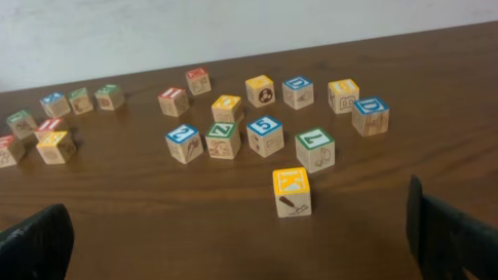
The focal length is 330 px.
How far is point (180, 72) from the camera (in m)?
0.617
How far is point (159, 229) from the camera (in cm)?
31.4
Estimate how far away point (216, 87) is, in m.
0.539
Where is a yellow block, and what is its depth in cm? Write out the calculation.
Position in the image: (290, 177)
Edges: (273, 183), (307, 179)
Apparent span = sqrt((307 - 273)^2 + (183 - 179)^2) = 34 px
Physical span ≈ 3.0 cm
Distance from the camera = focal length * physical span / apparent span = 330 * 3.0 / 34 = 29.1 cm
